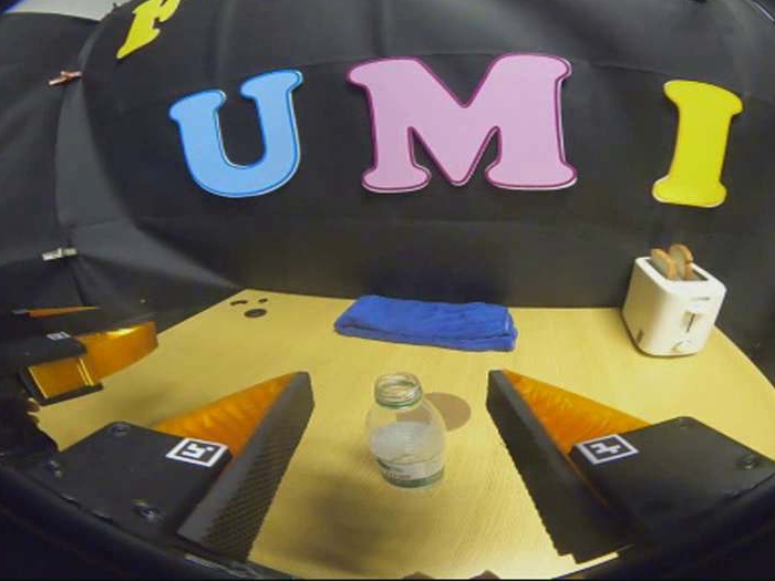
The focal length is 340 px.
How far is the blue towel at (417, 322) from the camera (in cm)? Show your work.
Actual size ≈ 37.1 cm
Edges: (339, 317), (515, 329)
Size in the image = √((515 - 339)² + (329 - 317)²) = 176 px
Distance = focal length · actual size / size in the image = 340 · 37.1 / 176 = 71.7 cm
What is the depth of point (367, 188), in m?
0.594
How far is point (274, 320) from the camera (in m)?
0.775
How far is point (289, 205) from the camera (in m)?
0.649
